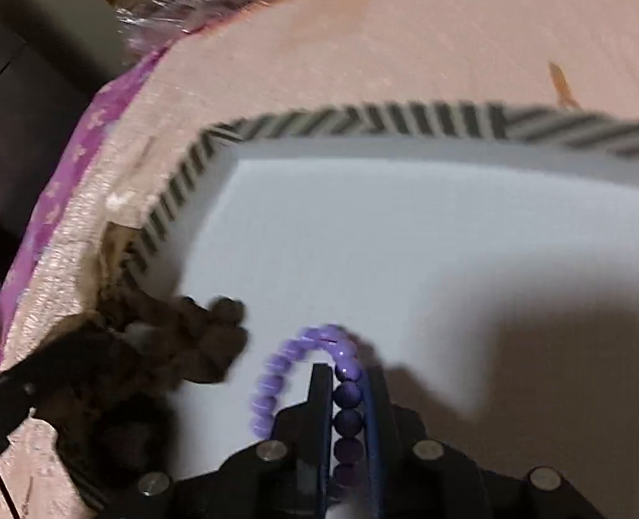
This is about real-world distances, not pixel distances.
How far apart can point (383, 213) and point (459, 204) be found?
35 mm

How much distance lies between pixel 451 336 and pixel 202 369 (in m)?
0.109

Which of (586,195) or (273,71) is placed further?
(273,71)

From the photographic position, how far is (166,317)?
0.583 feet

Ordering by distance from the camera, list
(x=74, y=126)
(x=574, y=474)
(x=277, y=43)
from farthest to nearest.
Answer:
(x=74, y=126) → (x=277, y=43) → (x=574, y=474)

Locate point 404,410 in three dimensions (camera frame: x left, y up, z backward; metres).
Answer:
(-0.022, -0.039, -0.092)

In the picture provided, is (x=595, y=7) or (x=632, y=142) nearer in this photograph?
(x=632, y=142)

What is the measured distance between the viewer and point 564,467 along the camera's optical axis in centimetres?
8.8

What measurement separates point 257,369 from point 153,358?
56 mm

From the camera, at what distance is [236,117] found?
0.991 ft

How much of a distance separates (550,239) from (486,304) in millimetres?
36

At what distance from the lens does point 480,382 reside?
0.116 meters

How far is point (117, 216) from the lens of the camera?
0.335 m

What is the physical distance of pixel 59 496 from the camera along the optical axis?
7.97 inches

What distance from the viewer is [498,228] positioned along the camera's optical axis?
0.453 feet

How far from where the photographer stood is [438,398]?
121 millimetres

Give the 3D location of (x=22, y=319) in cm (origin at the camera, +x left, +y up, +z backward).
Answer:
(37.6, -6.8, -36.6)
